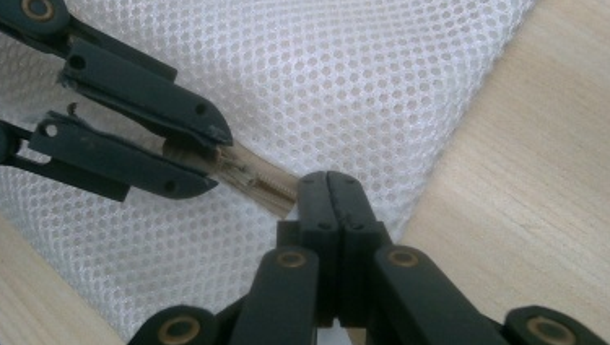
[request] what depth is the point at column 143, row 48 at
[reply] 13.0 centimeters from the camera.
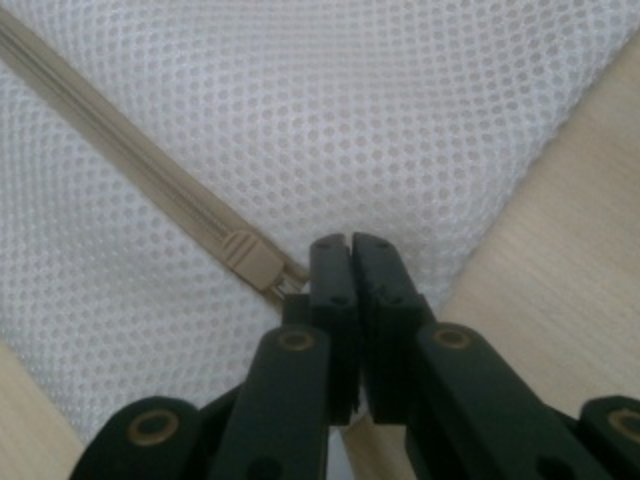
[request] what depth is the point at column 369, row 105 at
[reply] 10.5 centimeters from the camera.
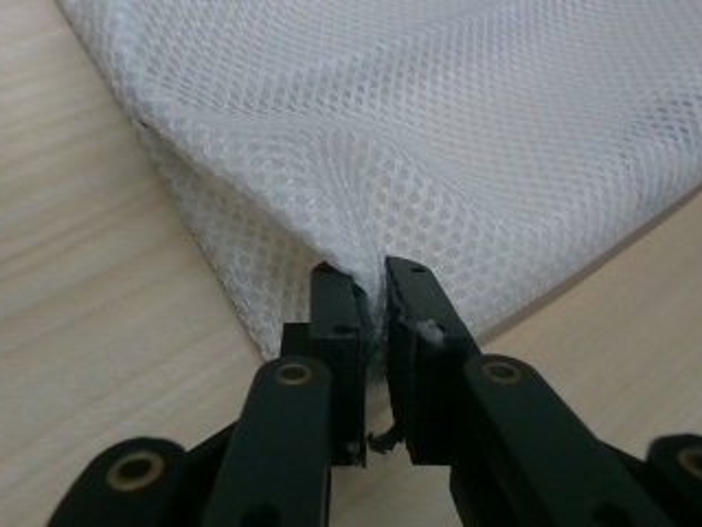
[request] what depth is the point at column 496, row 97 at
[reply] 17.1 centimeters from the camera.
